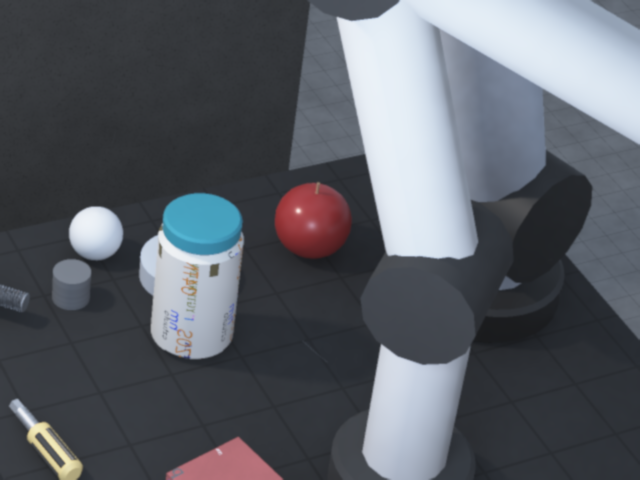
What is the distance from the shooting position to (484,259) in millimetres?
1361

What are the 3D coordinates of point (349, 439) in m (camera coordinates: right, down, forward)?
(0.021, 0.144, 1.491)

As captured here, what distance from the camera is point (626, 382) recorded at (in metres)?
1.62

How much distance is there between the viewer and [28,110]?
2029mm

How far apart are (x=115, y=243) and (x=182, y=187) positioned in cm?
54.4

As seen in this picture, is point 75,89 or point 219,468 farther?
point 75,89

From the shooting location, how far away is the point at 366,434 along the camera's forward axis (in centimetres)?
146.9

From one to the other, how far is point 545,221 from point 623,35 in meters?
0.35

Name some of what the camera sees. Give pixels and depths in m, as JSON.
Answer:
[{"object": "screwdriver", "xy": [48, 445], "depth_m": 1.475}, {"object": "ball", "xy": [96, 233], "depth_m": 1.638}]

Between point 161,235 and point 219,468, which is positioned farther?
point 161,235

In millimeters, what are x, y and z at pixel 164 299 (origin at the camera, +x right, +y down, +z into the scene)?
(-117, 45, 1557)

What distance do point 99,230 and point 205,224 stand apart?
5.65 inches

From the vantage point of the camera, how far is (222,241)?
1.52 metres

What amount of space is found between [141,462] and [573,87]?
0.45m

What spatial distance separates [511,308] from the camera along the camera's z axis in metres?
1.62

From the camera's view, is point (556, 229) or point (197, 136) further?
point (197, 136)

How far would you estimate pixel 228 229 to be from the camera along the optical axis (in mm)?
1525

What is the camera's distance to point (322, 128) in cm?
307.3
